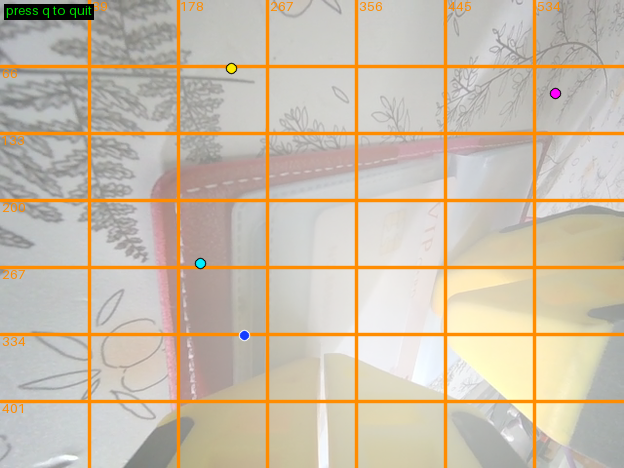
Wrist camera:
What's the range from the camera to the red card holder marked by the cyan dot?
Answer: 2.6 inches
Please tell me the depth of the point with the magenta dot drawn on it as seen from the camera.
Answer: 6.1 inches
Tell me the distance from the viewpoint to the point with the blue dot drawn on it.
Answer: 3.1 inches
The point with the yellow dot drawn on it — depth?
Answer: 2.4 inches
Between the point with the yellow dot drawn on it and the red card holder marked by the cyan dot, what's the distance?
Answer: 1.3 inches
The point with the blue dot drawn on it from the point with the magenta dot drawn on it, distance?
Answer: 6.2 inches
